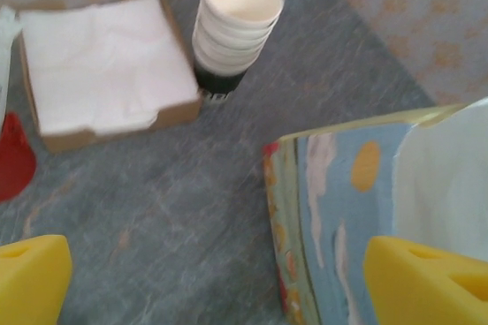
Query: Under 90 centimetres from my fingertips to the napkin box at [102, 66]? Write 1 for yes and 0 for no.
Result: 1
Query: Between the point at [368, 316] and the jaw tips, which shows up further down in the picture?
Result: the point at [368, 316]
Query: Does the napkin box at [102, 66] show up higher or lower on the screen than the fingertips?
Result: higher
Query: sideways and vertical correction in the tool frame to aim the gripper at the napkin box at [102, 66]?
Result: left: 15.8 centimetres, down: 6.5 centimetres
